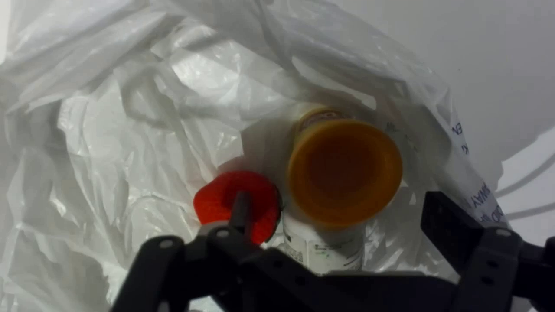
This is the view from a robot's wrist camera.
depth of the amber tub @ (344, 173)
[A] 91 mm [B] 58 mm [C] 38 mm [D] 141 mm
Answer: [D]
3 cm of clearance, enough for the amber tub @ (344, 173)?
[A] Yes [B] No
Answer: [B]
